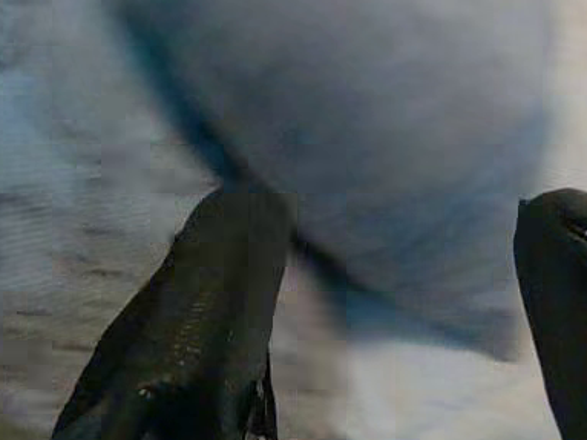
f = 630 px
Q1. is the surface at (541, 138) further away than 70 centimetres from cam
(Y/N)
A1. N

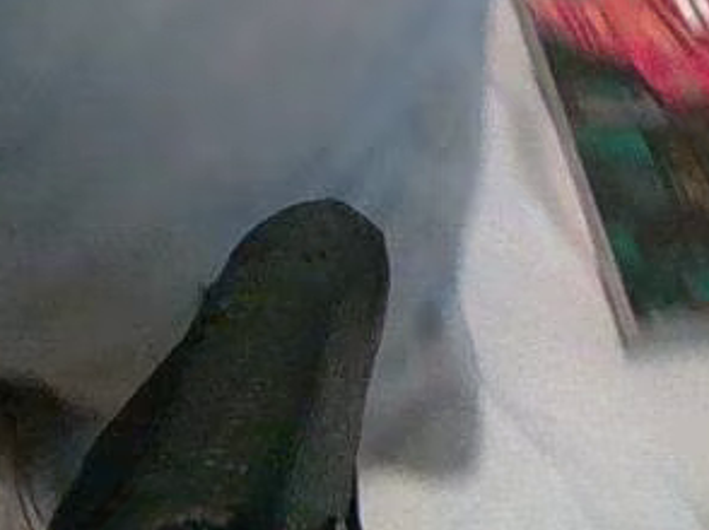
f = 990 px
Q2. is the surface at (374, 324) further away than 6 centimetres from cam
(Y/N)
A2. Y

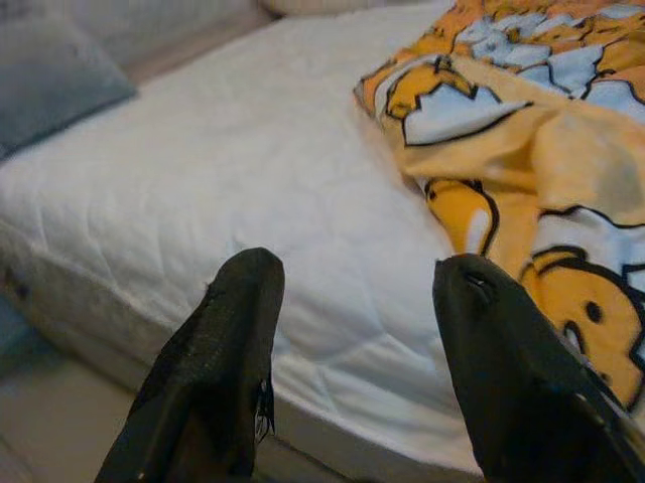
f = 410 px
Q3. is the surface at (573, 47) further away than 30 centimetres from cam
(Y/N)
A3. Y

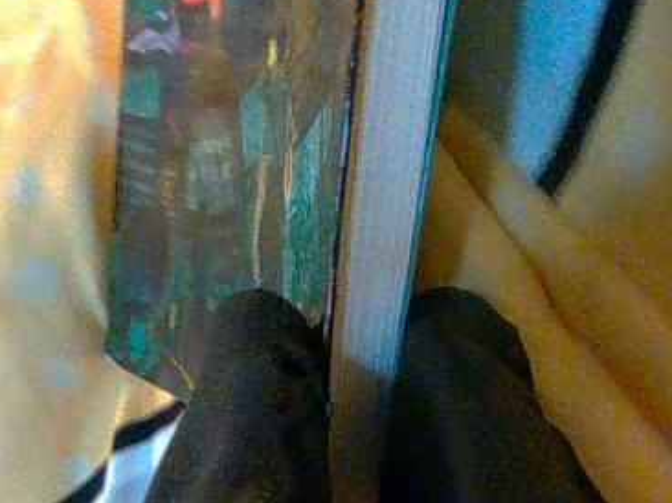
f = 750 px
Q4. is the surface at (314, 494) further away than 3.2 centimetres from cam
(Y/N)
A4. Y

